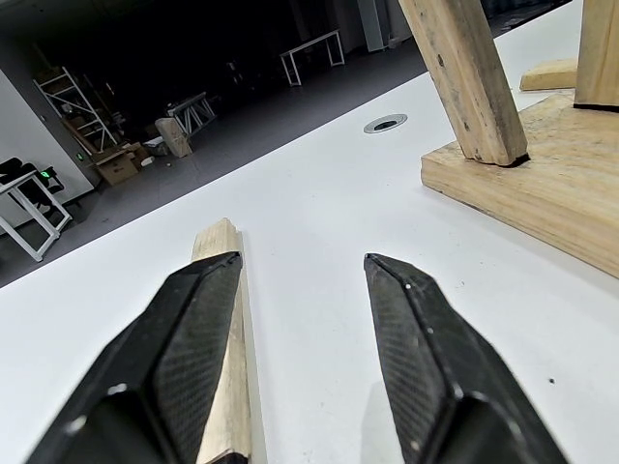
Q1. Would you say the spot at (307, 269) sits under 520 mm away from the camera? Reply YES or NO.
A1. YES.

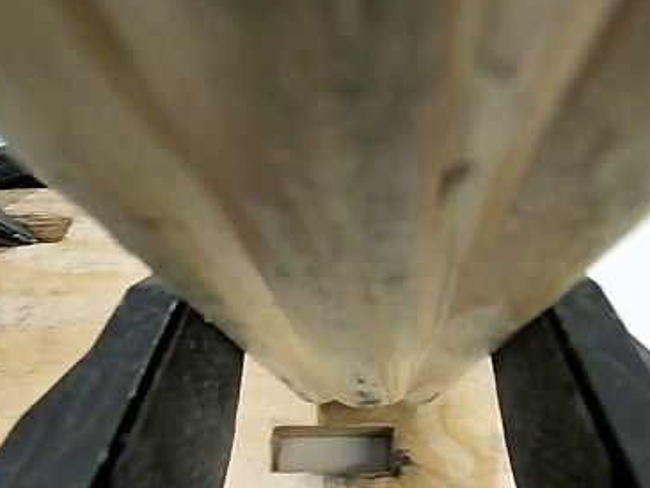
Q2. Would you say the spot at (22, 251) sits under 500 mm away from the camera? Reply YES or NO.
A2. YES.

